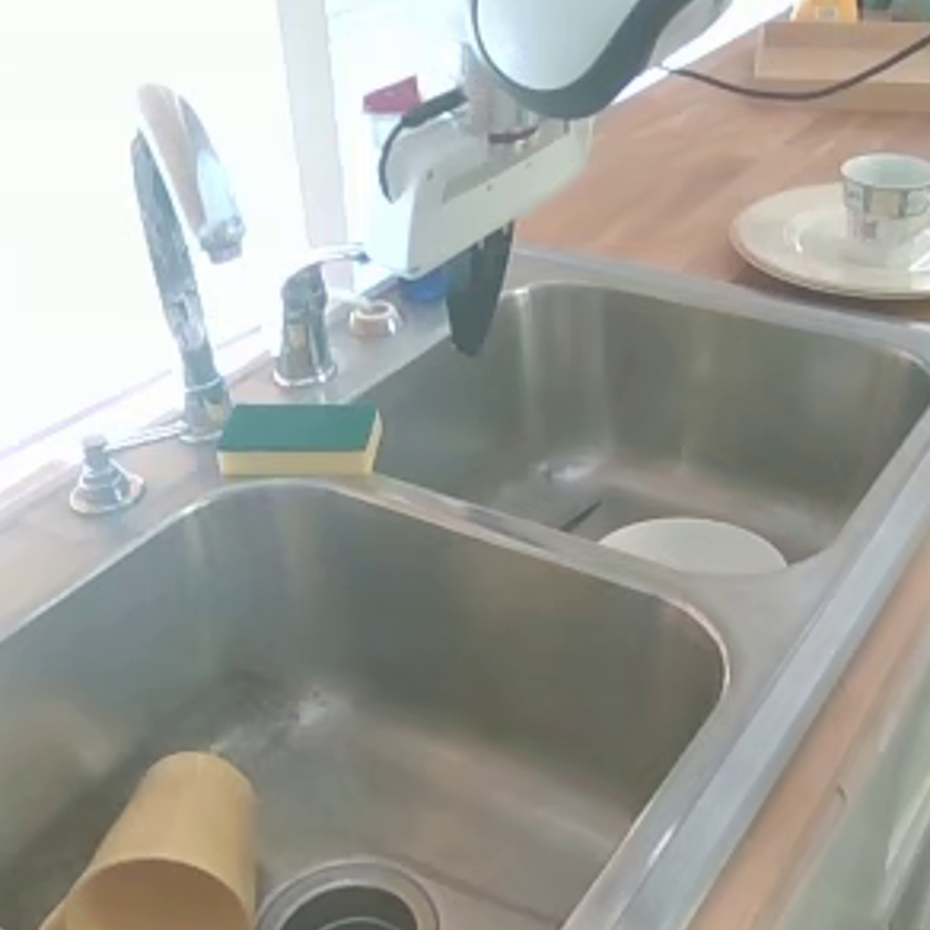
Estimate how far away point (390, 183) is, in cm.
69.7
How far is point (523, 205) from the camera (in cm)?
80.4
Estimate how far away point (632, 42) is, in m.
0.57
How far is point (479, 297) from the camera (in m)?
0.82
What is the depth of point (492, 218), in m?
0.78
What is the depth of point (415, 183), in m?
0.70
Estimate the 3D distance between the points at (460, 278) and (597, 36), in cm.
26.6
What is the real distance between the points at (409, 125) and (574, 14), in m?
0.15
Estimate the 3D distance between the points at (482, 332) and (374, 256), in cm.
13.2
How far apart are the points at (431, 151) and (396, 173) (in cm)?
2.3
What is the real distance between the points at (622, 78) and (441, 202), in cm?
17.4
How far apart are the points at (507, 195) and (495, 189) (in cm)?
1.8
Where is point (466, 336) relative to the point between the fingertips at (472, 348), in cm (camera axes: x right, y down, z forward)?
-0.4, -0.7, -1.6
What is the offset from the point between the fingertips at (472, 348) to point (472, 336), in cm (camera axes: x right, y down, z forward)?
0.1, -0.6, -2.0
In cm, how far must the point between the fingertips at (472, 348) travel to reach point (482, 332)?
2.2
